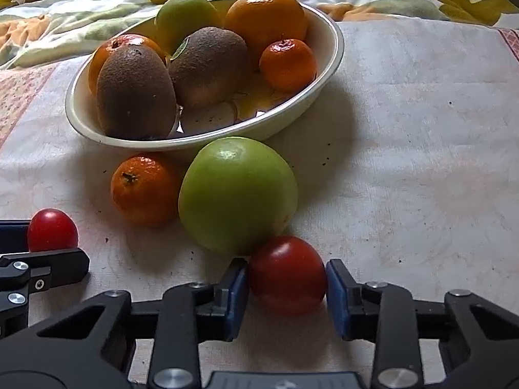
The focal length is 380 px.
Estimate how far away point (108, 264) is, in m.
0.185
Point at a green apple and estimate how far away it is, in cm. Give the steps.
Position in the image: (240, 192)
Edges: (204, 246), (270, 148)
Size in the image = √((270 - 204)² + (246 - 148)²) = 118 px
Real size ≈ 5.1 cm
Distance from the camera = focal length × real size / size in the image = 380 × 5.1 / 118 = 16.4 cm
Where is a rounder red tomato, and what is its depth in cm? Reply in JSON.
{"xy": [52, 231], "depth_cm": 17.0}
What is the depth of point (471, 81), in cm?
26.2
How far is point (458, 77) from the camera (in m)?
0.267
